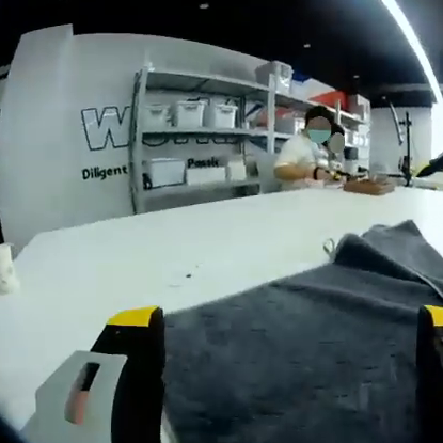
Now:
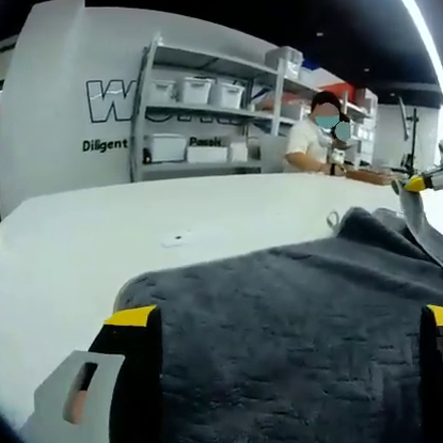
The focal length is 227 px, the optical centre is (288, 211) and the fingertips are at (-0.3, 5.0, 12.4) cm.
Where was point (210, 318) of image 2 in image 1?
[223, 352]
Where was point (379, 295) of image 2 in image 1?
[371, 321]
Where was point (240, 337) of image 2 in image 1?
[249, 367]
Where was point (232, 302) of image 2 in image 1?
[240, 337]
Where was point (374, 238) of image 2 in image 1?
[367, 263]
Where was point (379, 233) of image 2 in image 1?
[372, 258]
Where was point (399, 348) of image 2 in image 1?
[386, 368]
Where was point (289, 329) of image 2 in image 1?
[291, 357]
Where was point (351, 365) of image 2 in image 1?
[345, 385]
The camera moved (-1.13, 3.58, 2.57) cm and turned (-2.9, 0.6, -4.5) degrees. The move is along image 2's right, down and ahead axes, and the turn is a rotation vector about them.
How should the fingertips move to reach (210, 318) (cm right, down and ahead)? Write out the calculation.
Match in image 1: (223, 352)
Lens distortion: too large to triangulate
Depth ~ 16.8 cm
Right of the camera ~ -6.6 cm
Down from the camera ~ 9.1 cm
From the fingertips = (right, down, depth) - fingertips = (-6.6, 9.1, 16.8) - (-0.3, 5.0, 12.4) = (-6.3, 4.1, 4.4) cm
Between the fingers? no
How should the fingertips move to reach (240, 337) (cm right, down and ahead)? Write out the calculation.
Match in image 1: (249, 367)
Lens distortion: too large to triangulate
Depth ~ 15.3 cm
Right of the camera ~ -3.7 cm
Down from the camera ~ 9.8 cm
From the fingertips = (right, down, depth) - fingertips = (-3.7, 9.8, 15.3) - (-0.3, 5.0, 12.4) = (-3.4, 4.8, 2.9) cm
Between the fingers? no
